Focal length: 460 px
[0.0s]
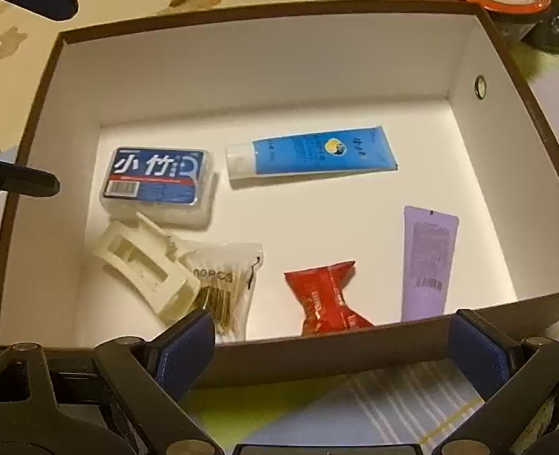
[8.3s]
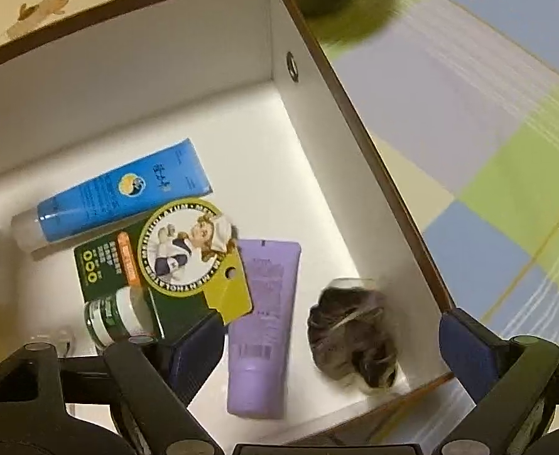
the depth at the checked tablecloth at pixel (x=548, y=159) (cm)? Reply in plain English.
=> Its depth is about 31.1 cm.
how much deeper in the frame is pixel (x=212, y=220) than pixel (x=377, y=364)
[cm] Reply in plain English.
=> That's about 6.1 cm.
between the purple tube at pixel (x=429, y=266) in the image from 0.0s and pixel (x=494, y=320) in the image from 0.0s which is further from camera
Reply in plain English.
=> The purple tube at pixel (x=429, y=266) in the image from 0.0s.
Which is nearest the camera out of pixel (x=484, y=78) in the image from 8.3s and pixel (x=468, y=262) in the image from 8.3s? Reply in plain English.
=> Pixel (x=468, y=262) in the image from 8.3s is closer.
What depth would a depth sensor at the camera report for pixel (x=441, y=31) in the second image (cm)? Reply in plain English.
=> About 35.9 cm.
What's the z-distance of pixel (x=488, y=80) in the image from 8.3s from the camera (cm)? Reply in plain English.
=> About 33.9 cm.
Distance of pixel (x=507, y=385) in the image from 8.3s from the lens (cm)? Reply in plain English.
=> Its depth is about 7.1 cm.
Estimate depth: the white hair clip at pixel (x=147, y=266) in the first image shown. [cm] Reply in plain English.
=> 30.5 cm from the camera.
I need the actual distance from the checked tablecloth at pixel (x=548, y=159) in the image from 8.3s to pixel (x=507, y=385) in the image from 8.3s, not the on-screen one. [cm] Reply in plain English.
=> Roughly 29.9 cm in a straight line.
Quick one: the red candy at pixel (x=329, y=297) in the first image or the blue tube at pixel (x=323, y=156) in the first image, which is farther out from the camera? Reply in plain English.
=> Probably the blue tube.
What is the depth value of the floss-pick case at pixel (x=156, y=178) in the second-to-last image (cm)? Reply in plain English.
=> Maybe 34.7 cm.
